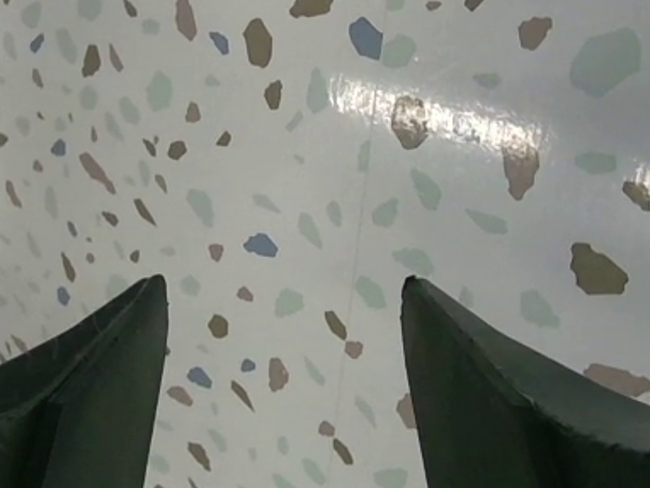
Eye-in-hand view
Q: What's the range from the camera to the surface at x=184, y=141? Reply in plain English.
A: Looks like 30.3cm.
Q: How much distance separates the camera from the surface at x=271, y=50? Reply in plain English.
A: Its depth is about 25.6cm.
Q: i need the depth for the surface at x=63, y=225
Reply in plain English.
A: The camera is 38.9cm from the surface at x=63, y=225.
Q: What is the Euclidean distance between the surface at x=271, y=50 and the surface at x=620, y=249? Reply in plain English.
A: Close to 14.3cm.
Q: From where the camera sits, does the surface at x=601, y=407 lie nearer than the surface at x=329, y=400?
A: yes
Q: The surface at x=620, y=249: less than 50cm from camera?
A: yes
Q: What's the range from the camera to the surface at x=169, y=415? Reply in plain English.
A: That's 39.2cm.
